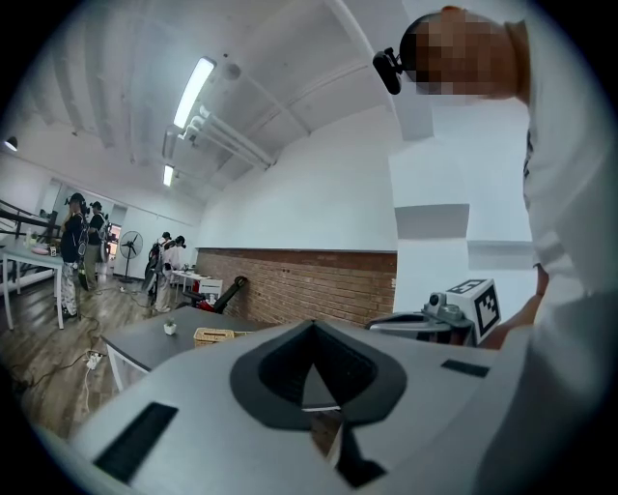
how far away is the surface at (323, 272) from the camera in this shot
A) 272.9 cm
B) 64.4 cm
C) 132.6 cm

C) 132.6 cm

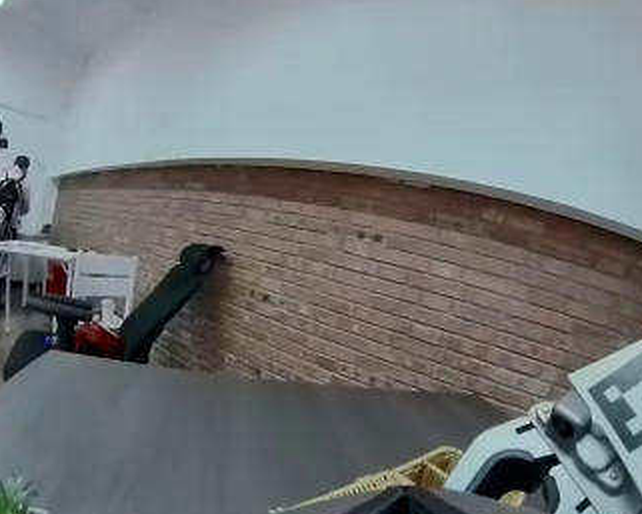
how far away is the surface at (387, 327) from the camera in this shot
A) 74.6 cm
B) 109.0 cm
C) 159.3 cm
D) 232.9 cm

B) 109.0 cm

